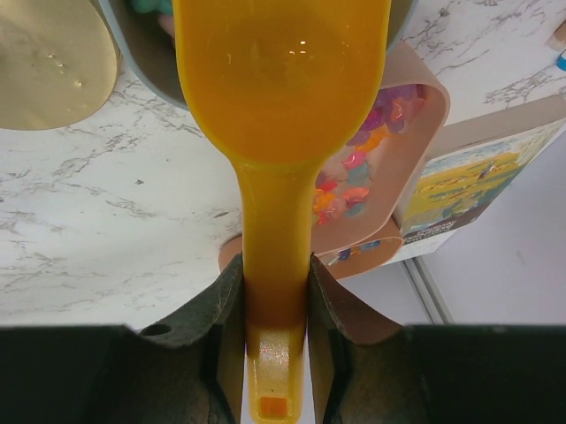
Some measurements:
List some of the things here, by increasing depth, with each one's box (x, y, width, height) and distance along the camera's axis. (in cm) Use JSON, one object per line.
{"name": "beige plate", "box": [0, 0, 119, 130], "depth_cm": 13.4}
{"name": "colorful gummy candy", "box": [386, 84, 31, 17], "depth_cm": 18.6}
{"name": "colorful gummy candy", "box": [390, 98, 16, 24], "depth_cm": 19.5}
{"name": "colorful gummy candy", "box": [361, 108, 24, 23], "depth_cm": 20.6}
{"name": "colorful gummy candy", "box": [347, 130, 24, 16], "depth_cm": 22.6}
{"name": "colorful gummy candy", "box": [355, 132, 30, 21], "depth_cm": 22.8}
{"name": "colorful gummy candy", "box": [341, 150, 25, 20], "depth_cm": 24.7}
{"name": "colorful gummy candy", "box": [347, 162, 23, 24], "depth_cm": 26.6}
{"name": "colorful gummy candy", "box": [317, 180, 21, 13], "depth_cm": 26.7}
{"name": "colorful gummy candy", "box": [313, 193, 23, 20], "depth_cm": 28.3}
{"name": "colorful gummy candy", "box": [342, 187, 27, 19], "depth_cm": 28.6}
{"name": "colorful gummy candy", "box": [328, 198, 20, 21], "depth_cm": 29.4}
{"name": "colorful gummy candy", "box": [344, 202, 21, 15], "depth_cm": 30.0}
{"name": "colorful gummy candy", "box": [317, 212, 13, 12], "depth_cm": 30.5}

